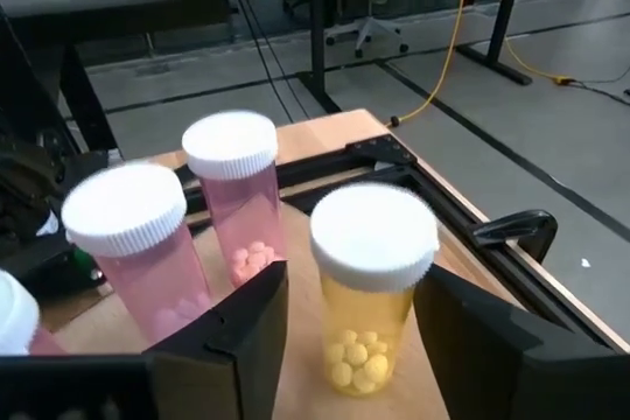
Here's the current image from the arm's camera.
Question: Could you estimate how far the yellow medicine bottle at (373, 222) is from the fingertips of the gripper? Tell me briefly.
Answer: roughly 34 mm

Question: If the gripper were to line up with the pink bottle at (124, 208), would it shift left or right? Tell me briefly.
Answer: The answer is left.

